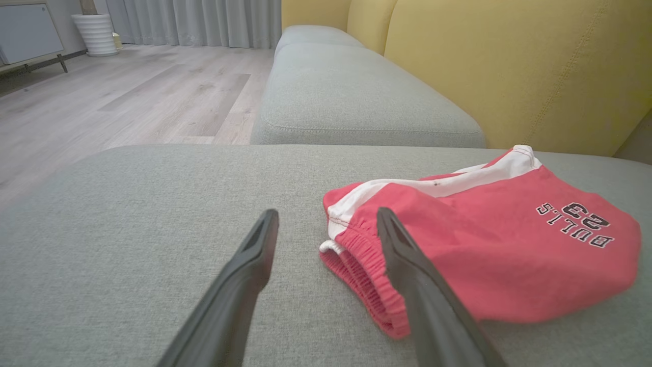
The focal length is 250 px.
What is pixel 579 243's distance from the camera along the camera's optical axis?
194mm

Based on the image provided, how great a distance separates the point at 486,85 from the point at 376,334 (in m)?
0.726

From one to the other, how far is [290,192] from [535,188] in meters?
0.260

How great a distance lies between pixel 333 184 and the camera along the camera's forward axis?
28.1 centimetres

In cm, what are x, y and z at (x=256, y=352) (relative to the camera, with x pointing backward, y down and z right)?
(-14.7, 9.5, -4.1)

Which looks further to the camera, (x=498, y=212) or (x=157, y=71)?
(x=157, y=71)

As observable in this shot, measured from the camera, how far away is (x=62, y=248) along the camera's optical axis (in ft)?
0.651

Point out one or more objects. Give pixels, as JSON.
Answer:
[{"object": "garment", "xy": [489, 244]}]

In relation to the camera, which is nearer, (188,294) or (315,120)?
(188,294)

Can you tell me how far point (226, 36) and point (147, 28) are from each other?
37.79 inches

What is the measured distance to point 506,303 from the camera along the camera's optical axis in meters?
0.142

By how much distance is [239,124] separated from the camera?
131.1 centimetres

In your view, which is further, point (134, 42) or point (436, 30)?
point (134, 42)

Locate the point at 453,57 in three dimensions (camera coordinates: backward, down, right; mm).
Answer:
(-780, -437, 407)

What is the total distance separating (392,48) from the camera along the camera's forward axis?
1266 mm

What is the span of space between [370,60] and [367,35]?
0.846 m

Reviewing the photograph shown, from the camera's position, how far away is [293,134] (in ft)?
1.706

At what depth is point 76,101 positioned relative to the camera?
143.9 cm
